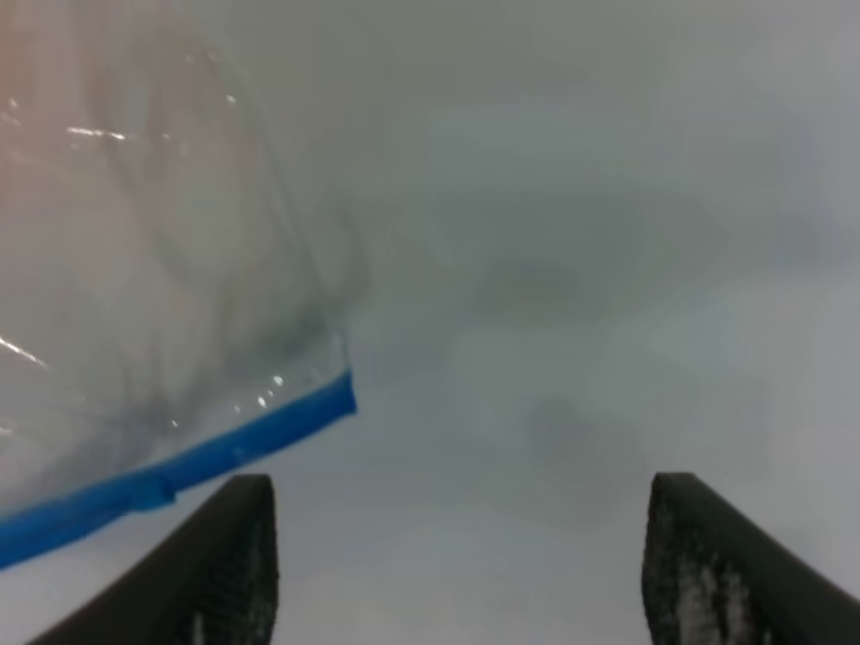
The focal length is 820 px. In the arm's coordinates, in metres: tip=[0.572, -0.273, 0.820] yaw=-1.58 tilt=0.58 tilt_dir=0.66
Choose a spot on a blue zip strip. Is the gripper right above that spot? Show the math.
Blue zip strip: pixel (58, 523)
Spot straight below the gripper: (556, 466)
Error right in the picture ≈ -0.141 m
Error up in the picture ≈ -0.021 m
Picture right, in the arm's axes = (cos(yaw), sin(yaw)) = (cos(-1.58), sin(-1.58)) = (-0.009, -1.000)
Picture up, in the arm's axes = (-sin(yaw), cos(yaw)) = (1.000, -0.009)
Move = error right · picture right + error up · picture up = -0.141 · (-0.009, -1.000) + (-0.021) · (1.000, -0.009) = (-0.020, 0.141) m
New position = tip + move = (0.572, -0.273) + (-0.020, 0.141) = (0.552, -0.132) m
Length of the move = √((-0.020)² + 0.141²) = 0.142 m
Lined up (within 0.02 m)? 0.142 ≥ 0.02, so no
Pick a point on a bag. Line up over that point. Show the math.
Bag: pixel (165, 321)
Spot straight below the gripper: (556, 466)
Error right in the picture ≈ -0.105 m
Error up in the picture ≈ 0.035 m
Picture right, in the arm's axes = (cos(yaw), sin(yaw)) = (cos(-1.58), sin(-1.58)) = (-0.009, -1.000)
Picture up, in the arm's axes = (-sin(yaw), cos(yaw)) = (1.000, -0.009)
Move = error right · picture right + error up · picture up = -0.105 · (-0.009, -1.000) + 0.035 · (1.000, -0.009) = (0.036, 0.105) m
New position = tip + move = (0.572, -0.273) + (0.036, 0.105) = (0.608, -0.168) m
Length of the move = √(0.036² + 0.105²) = 0.111 m
Already lined up (within 0.02 m)? 0.111 ≥ 0.02, so no
